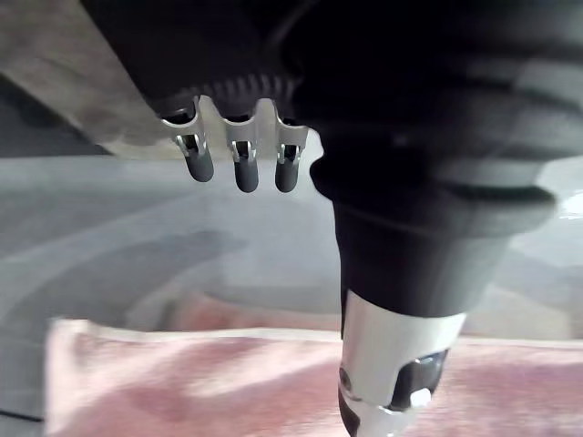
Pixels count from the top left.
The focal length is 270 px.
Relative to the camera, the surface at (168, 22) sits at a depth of 60 millimeters.
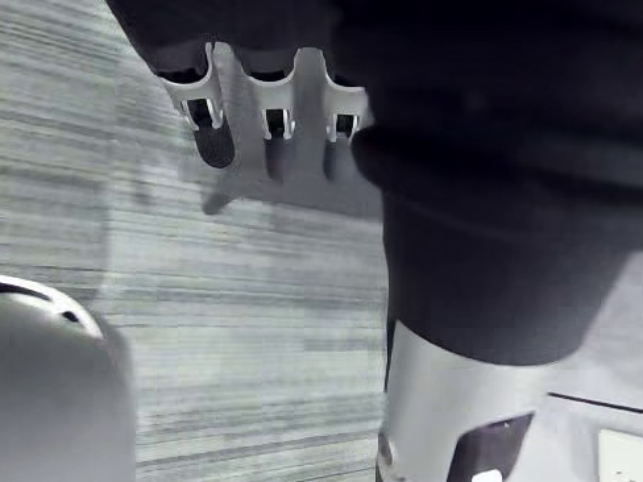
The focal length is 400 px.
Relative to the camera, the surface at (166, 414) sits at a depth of 554 millimeters.
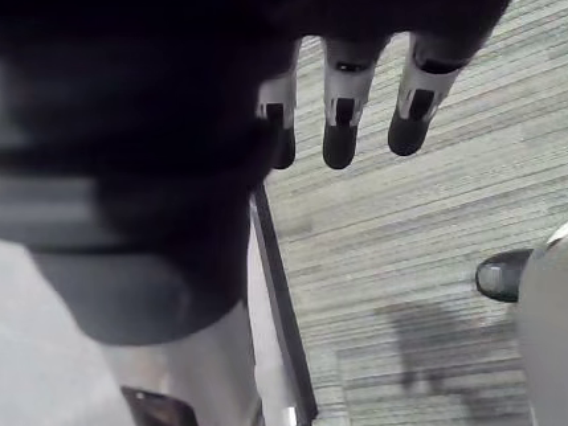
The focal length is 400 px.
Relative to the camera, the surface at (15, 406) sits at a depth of 255 millimeters.
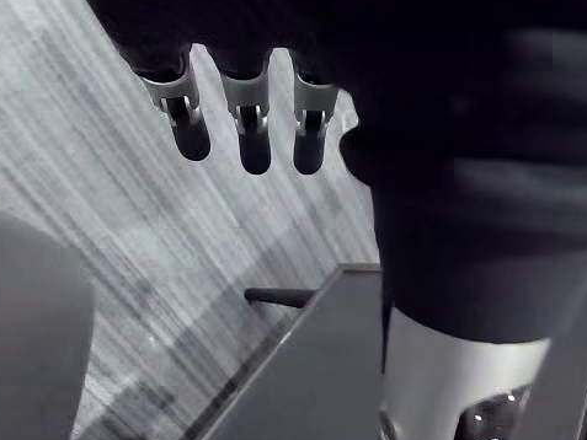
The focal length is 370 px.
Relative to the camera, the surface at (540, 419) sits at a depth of 245 millimeters.
